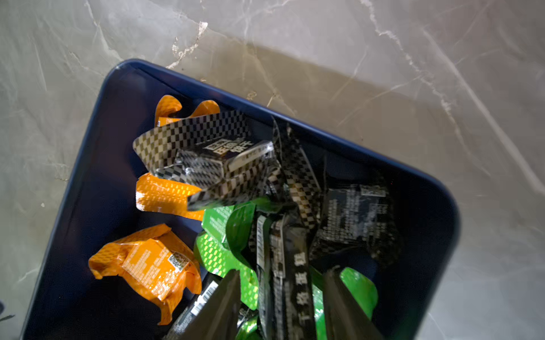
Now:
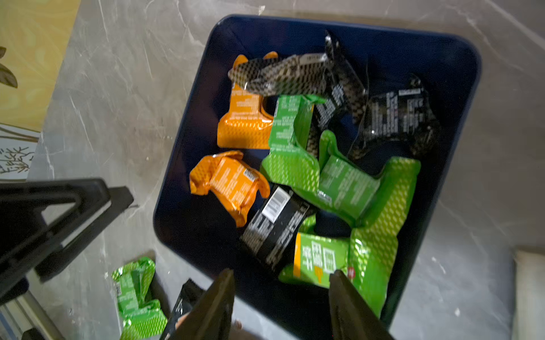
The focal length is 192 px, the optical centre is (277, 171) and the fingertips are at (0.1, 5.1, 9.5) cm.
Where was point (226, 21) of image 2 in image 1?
[131, 66]
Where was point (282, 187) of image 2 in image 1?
[217, 280]
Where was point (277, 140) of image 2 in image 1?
[211, 227]
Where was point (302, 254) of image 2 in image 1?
out of view
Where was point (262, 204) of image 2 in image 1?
[191, 300]
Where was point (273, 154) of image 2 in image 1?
[208, 237]
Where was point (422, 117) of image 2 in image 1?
[384, 227]
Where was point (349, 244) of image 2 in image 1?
out of view
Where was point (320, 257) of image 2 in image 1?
out of view
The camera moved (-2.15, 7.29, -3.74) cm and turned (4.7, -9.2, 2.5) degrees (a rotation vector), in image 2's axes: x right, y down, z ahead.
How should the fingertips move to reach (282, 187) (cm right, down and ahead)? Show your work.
Same point in image 1: (217, 280)
Lens distortion: small
Without the rotation = (217, 280) rotated by (-4.7, 9.2, -2.5) degrees = (252, 299)
Parallax in y = 299 - 187 = 112 px
Pixels from centre = 299 - 171 = 128 px
Depth = (focal length · move down - pixels from centre · move ahead) / parallax = (192 · 7.29 - 128 · (-3.74)) / 112 = (1399.68 - (-478.72)) / 112 = 1878.4 / 112 = 16.8 cm
Right of the camera = (x - centre x) · depth / focal length = (282 - 277) · 16.8 / 192 = 0.4 cm
Down from the camera = (y - centre y) · depth / focal length = (187 - 171) · 16.8 / 192 = 1.4 cm
Offset = (right, down, depth) - fingertips = (0.4, 1.4, 16.8) - (0.1, 5.1, 9.5) = (0.3, -3.7, 7.3) cm
Between the fingers? no
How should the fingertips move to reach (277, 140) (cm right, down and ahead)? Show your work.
Same point in image 1: (211, 227)
Lens distortion: small
Without the rotation = (211, 227) rotated by (-4.7, 9.2, -2.5) degrees = (245, 244)
Parallax in y = 244 - 140 = 104 px
Pixels from centre = 244 - 171 = 73 px
Depth = (focal length · move down - pixels from centre · move ahead) / parallax = (192 · 7.29 - 73 · (-3.74)) / 104 = (1399.68 - (-273.02)) / 104 = 1672.7 / 104 = 16.1 cm
Right of the camera ≈ 0.0 cm
Down from the camera ≈ -2.4 cm
Offset = (right, down, depth) - fingertips = (0.0, -2.4, 16.1) - (0.1, 5.1, 9.5) = (-0.1, -7.5, 6.6) cm
Between the fingers? no
